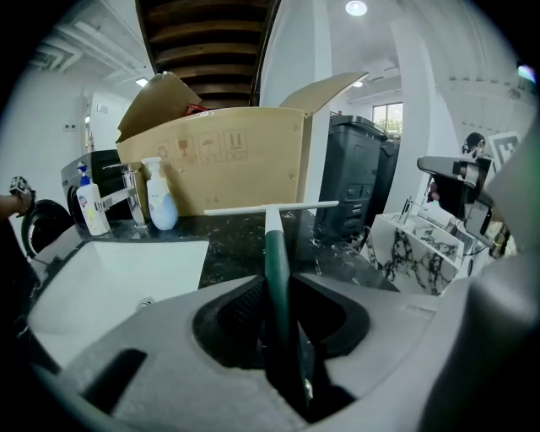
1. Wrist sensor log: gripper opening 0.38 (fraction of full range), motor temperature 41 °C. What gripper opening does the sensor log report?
The gripper opening is reported as 0.38 of its full range.
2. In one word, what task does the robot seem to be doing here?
Cleaning
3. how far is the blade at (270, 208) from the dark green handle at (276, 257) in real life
approximately 7.4 cm
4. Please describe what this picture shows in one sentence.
A gripper holds a squeegee with a green handle over a dark countertop next to a white sink, with two bottles and a large open cardboard box behind it.
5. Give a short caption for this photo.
Gripper holding a squeegee by a sink
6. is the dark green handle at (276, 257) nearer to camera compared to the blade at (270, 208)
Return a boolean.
true
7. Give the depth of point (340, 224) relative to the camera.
approximately 89.0 cm
